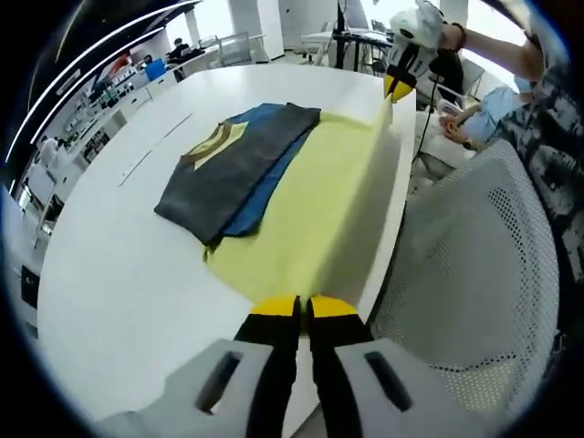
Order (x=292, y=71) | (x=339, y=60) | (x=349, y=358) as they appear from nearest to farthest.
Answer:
1. (x=349, y=358)
2. (x=292, y=71)
3. (x=339, y=60)

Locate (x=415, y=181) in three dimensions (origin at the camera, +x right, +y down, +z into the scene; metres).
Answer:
(0.601, -0.176, 0.872)

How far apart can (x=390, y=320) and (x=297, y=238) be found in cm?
14.3

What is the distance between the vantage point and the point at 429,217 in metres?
0.198

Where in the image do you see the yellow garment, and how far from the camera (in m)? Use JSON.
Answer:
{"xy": [311, 213], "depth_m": 0.241}

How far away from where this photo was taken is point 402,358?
0.148 ft

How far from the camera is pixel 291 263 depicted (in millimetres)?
209

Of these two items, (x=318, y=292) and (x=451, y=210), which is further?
(x=451, y=210)

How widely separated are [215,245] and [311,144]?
0.218 meters

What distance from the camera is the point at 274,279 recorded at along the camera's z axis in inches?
7.90

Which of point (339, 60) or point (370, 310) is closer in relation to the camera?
point (370, 310)

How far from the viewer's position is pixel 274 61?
10.655ft

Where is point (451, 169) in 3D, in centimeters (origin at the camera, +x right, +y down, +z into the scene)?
(74.9, -22.7, 72.6)

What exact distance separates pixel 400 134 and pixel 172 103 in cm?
80.7

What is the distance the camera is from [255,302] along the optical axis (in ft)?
0.619

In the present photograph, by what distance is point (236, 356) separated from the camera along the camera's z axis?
0.175 ft

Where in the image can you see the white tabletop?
(119, 264)

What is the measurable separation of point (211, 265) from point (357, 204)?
179 millimetres

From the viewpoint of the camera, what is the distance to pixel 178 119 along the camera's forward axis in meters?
0.441
